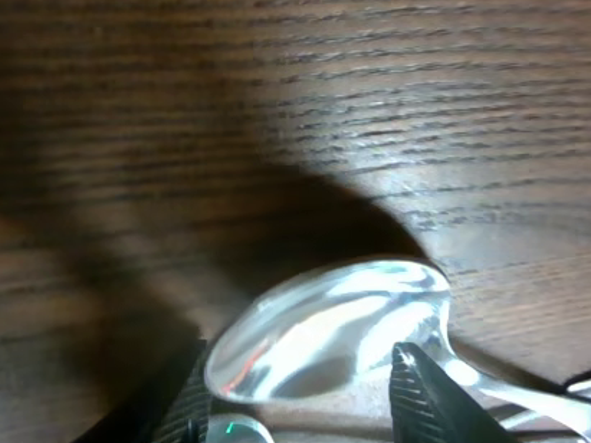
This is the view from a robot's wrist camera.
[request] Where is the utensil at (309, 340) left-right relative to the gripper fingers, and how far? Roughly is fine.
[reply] Right 3 millimeters.
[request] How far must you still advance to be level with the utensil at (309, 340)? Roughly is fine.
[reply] Approximately 7 millimeters.
